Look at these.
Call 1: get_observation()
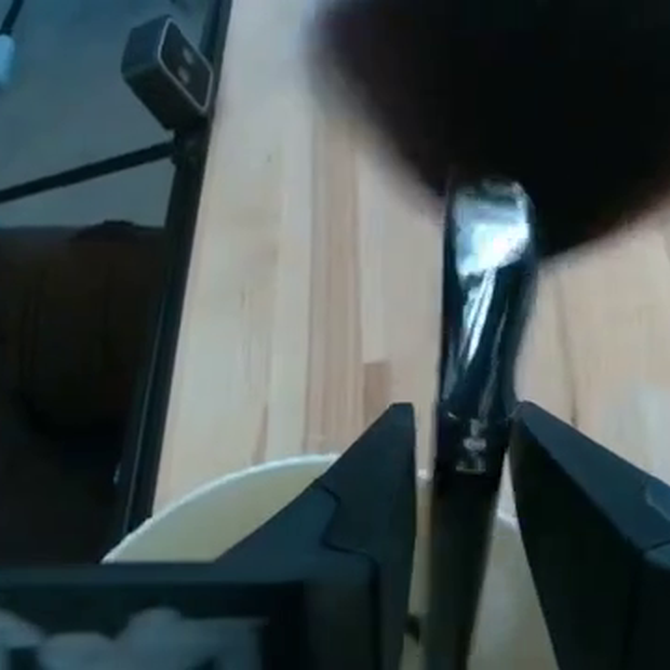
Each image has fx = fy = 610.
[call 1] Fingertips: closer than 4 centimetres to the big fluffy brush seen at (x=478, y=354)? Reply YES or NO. YES
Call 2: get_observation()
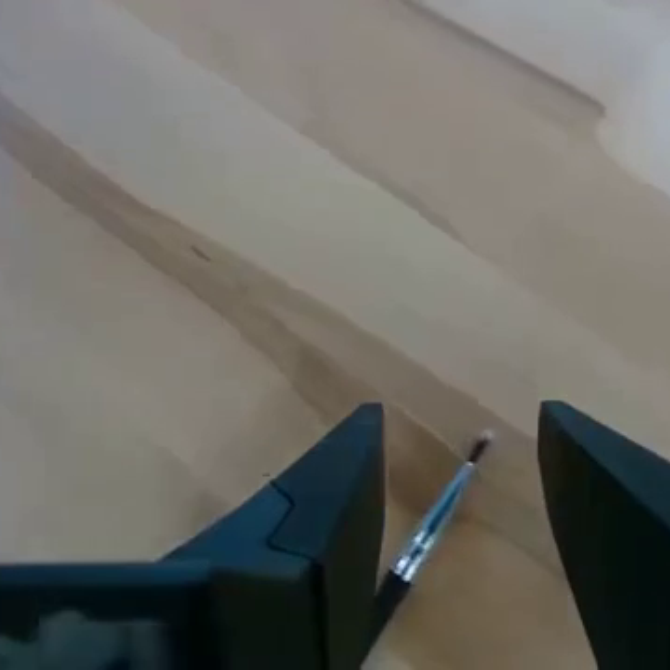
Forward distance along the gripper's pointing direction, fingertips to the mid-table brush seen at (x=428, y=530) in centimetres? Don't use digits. two centimetres
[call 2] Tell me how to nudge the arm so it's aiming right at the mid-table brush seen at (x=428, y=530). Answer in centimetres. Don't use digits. left one centimetre / down four centimetres
